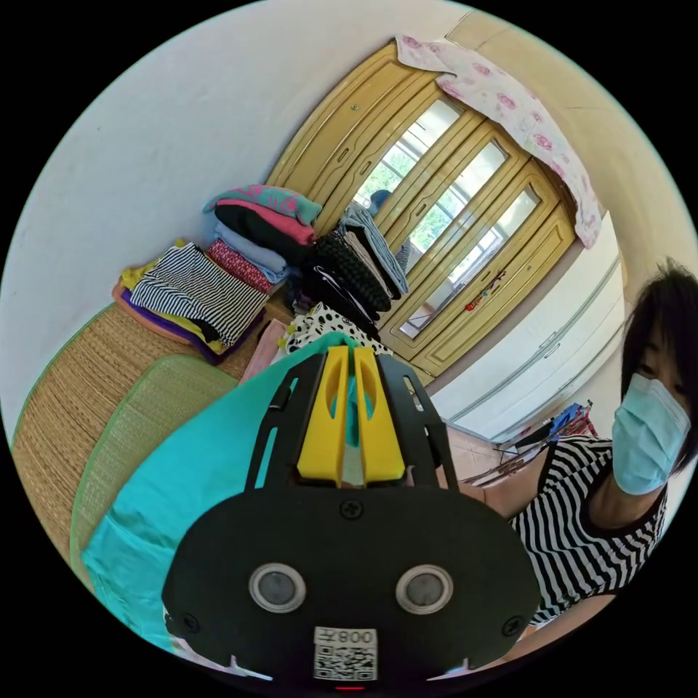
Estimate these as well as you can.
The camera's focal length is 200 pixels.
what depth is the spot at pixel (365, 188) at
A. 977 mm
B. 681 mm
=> A. 977 mm
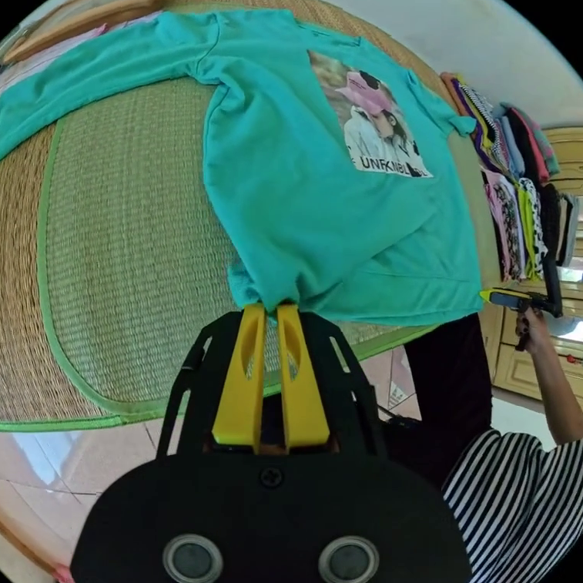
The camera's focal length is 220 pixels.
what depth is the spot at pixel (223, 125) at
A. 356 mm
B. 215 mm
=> B. 215 mm
